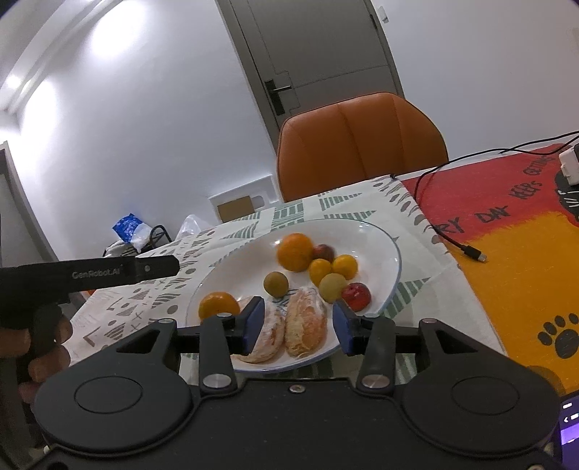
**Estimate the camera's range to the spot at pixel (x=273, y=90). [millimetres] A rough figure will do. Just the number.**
1456

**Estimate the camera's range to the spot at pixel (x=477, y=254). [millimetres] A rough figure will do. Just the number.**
225

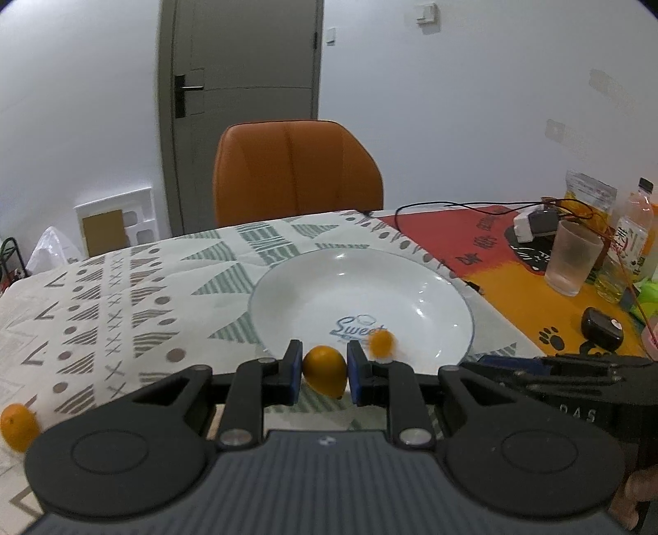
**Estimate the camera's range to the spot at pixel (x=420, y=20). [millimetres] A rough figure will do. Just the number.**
776

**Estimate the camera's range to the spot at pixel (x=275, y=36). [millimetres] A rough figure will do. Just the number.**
1263

